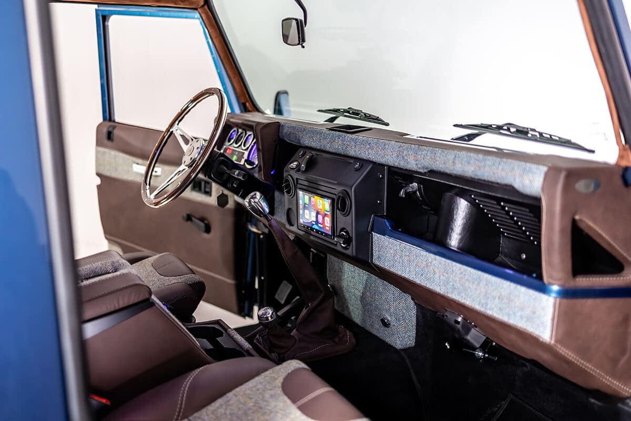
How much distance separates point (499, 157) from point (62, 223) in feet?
3.22

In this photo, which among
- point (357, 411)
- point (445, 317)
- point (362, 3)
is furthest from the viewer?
point (362, 3)

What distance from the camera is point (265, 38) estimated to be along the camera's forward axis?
9.43ft

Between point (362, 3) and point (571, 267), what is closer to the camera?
point (571, 267)

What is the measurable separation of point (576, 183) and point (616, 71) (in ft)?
1.19

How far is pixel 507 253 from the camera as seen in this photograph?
5.28 feet

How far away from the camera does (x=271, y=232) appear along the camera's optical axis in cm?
240

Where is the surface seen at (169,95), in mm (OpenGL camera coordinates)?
(-934, 736, -3512)

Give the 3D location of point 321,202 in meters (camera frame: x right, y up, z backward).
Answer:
(0.02, 0.03, -2.02)

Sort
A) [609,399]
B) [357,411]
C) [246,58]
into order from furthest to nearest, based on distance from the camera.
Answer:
[246,58]
[609,399]
[357,411]

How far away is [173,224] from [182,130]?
2.64 feet

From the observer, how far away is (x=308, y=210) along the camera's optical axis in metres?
2.12

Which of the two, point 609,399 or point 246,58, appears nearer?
point 609,399

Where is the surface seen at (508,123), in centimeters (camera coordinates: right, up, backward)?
(58, 26, -165)

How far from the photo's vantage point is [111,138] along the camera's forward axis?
3164mm

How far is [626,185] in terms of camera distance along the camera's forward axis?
1.25 m

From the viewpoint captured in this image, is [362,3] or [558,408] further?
[362,3]

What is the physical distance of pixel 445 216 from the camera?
1.63 metres

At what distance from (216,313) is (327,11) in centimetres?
161

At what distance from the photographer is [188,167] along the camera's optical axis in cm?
222

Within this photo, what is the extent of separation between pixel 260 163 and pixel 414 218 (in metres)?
0.80

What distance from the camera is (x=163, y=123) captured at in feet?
11.7

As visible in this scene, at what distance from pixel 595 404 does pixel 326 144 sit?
1202 mm
